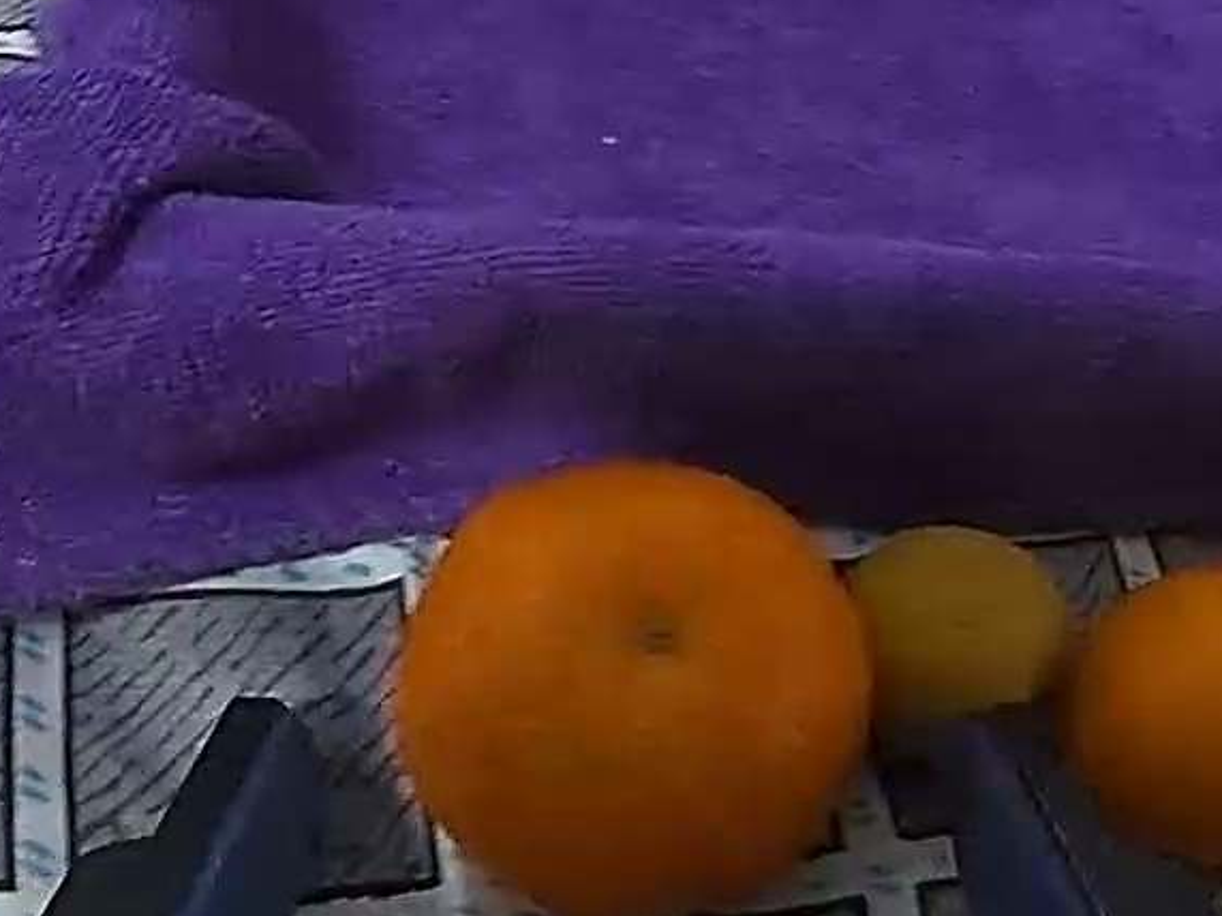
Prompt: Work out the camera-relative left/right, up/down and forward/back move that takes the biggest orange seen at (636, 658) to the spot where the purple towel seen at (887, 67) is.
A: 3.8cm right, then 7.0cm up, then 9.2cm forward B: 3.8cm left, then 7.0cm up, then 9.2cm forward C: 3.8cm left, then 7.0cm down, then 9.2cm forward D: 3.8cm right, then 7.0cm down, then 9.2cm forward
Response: A

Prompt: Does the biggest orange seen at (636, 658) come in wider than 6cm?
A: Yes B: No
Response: B

